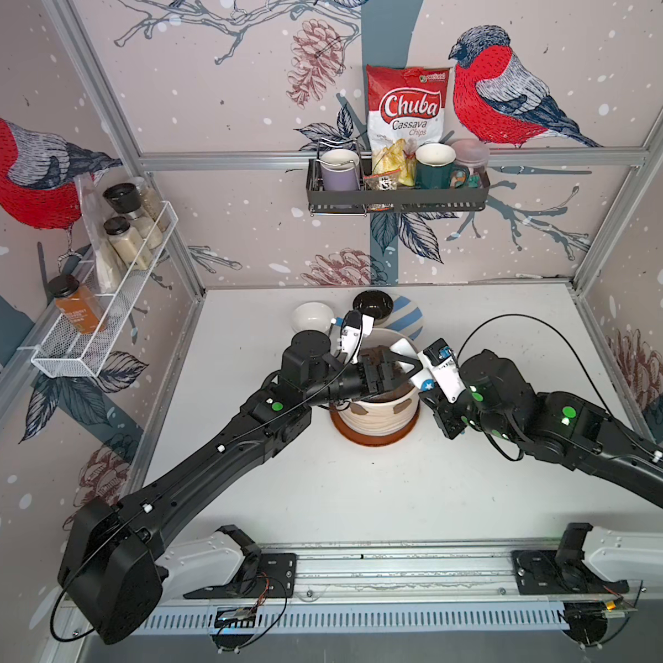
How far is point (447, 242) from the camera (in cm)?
120.2
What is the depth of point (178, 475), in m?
0.460
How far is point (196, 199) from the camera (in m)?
1.070
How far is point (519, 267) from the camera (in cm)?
125.8
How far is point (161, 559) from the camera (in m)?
0.488
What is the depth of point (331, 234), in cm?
116.6
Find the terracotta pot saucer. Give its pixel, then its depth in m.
(357, 438), 0.901 m
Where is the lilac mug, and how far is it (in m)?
(340, 168), 0.817 m
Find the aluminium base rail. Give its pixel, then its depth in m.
(398, 571), 0.760 m
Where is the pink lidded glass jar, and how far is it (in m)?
(477, 162), 0.851 m
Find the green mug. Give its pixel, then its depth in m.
(433, 169), 0.833 m
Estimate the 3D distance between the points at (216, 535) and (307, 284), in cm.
78.2
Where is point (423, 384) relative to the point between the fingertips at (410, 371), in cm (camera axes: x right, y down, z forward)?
2.2, 2.3, -0.3
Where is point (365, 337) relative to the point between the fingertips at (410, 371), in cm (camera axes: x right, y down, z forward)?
-7.8, -5.8, -0.2
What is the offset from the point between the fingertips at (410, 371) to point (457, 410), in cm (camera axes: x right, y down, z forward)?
6.1, 4.6, -9.1
